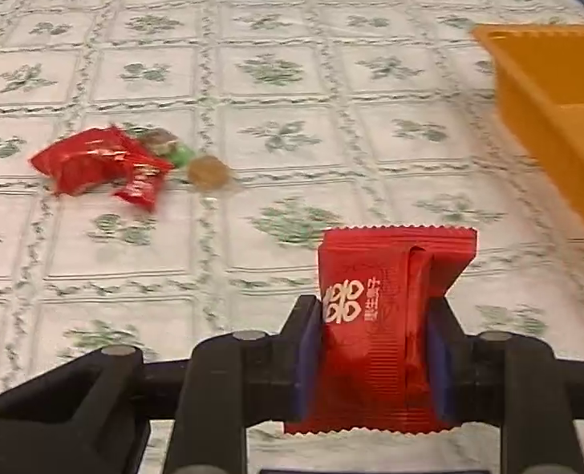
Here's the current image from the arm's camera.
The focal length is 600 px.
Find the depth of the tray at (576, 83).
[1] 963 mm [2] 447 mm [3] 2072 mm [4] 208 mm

[2]

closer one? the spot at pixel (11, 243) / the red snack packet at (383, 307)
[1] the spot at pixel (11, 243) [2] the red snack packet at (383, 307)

[2]

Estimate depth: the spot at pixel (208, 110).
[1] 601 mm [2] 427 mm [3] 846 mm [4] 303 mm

[2]

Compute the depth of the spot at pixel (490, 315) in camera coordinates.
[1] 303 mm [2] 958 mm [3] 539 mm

[1]

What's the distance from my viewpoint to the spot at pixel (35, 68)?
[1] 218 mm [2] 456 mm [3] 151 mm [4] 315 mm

[2]

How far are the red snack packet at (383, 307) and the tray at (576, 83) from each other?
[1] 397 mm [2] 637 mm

[1]

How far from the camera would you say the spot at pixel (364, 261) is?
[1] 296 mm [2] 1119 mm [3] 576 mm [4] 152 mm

[4]

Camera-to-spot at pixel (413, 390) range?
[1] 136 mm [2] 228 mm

[1]

